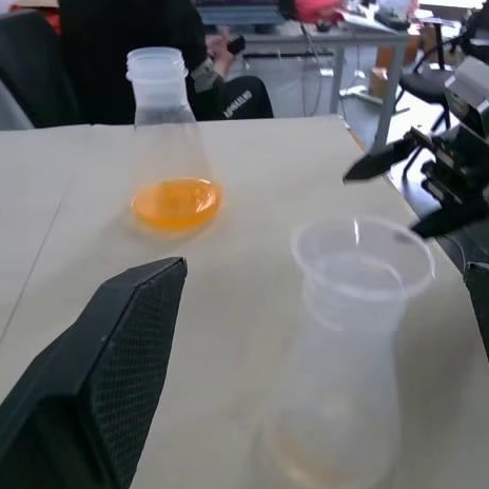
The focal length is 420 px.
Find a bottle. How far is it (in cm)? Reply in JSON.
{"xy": [178, 198], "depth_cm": 44.4}
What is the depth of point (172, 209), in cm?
43.8
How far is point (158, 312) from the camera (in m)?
0.081
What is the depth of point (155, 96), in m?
0.375
